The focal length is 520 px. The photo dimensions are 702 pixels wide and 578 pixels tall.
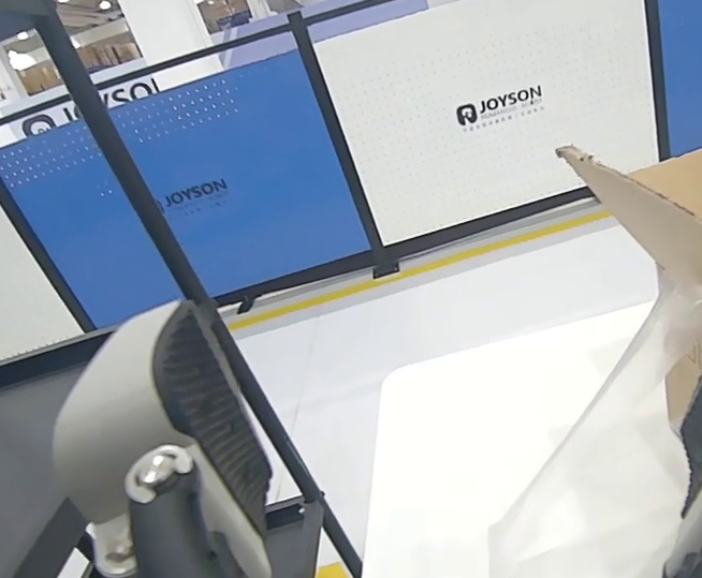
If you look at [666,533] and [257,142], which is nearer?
[666,533]

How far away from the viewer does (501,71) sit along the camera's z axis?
221.9 cm

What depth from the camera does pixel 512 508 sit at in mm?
389

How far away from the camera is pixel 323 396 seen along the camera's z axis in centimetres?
182.9

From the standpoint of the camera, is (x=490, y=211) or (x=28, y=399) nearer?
(x=28, y=399)

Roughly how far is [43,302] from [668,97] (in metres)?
3.084

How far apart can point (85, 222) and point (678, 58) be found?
277.7cm

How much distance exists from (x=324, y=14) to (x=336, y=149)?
53.7 centimetres

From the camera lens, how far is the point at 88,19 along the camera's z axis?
3830mm

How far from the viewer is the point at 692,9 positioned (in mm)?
2048

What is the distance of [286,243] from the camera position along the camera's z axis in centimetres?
259.8

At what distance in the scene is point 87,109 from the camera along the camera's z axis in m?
0.570

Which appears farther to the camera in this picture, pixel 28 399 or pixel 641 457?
pixel 28 399

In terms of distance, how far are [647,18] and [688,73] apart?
32.6 centimetres

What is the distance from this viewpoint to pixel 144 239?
8.391ft

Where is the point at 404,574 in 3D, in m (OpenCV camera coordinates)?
(0.038, 0.219, 0.378)

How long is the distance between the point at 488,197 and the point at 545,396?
2.089m

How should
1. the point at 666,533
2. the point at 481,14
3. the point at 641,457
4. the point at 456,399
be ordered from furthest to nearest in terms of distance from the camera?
1. the point at 481,14
2. the point at 456,399
3. the point at 641,457
4. the point at 666,533

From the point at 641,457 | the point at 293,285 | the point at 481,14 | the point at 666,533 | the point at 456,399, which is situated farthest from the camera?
the point at 293,285

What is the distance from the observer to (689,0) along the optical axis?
2037 millimetres

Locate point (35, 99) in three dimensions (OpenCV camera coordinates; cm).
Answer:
(-133.6, -80.7, 246.9)

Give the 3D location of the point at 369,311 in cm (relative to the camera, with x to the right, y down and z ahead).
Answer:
(8.5, 9.9, 229.4)

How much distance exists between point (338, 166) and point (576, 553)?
223.5cm
